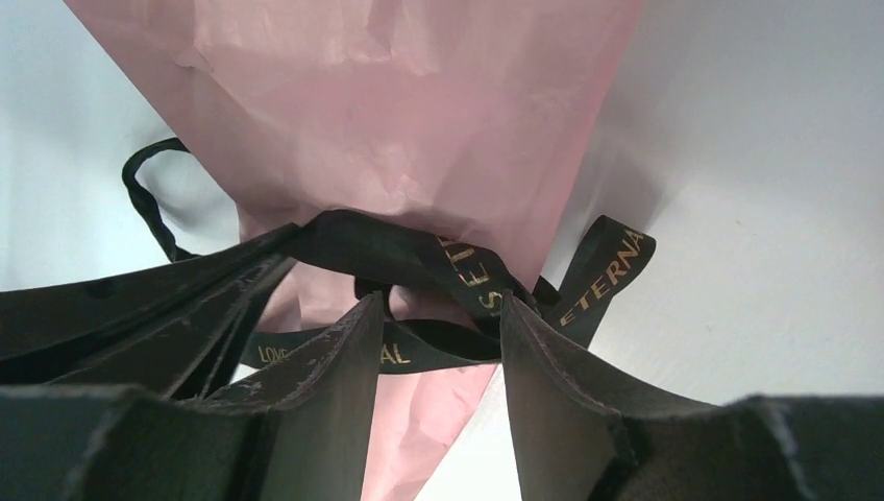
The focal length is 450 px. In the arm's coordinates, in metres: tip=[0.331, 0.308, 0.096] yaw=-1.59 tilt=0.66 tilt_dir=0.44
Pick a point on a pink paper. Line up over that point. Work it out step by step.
Pink paper: pixel (403, 110)
Spot straight below the gripper: (445, 296)
Gap right in the picture ~ -0.016 m
Gap up in the picture ~ 0.061 m
Picture right, in the arm's axes = (cos(yaw), sin(yaw)) = (cos(-1.59), sin(-1.59)) = (-0.019, -1.000)
Picture up, in the arm's axes = (-sin(yaw), cos(yaw)) = (1.000, -0.019)
Move = gap right * picture right + gap up * picture up = -0.016 * (-0.019, -1.000) + 0.061 * (1.000, -0.019) = (0.061, 0.015) m
Goal = tip + move = (0.331, 0.308) + (0.061, 0.015) = (0.392, 0.323) m
Distance to move = sqrt(0.061**2 + 0.015**2) = 0.063 m
Lined up before the move (within 0.02 m)? 0.063 >= 0.02, so no
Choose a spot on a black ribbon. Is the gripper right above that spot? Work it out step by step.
Black ribbon: pixel (348, 242)
Spot straight below the gripper: (445, 296)
Gap right in the picture ~ -0.038 m
Gap up in the picture ~ 0.015 m
Picture right, in the arm's axes = (cos(yaw), sin(yaw)) = (cos(-1.59), sin(-1.59)) = (-0.019, -1.000)
Picture up, in the arm's axes = (-sin(yaw), cos(yaw)) = (1.000, -0.019)
Move = gap right * picture right + gap up * picture up = -0.038 * (-0.019, -1.000) + 0.015 * (1.000, -0.019) = (0.016, 0.038) m
Goal = tip + move = (0.331, 0.308) + (0.016, 0.038) = (0.347, 0.346) m
Distance to move = sqrt(0.016**2 + 0.038**2) = 0.041 m
Lined up (within 0.02 m)? 0.041 >= 0.02, so no
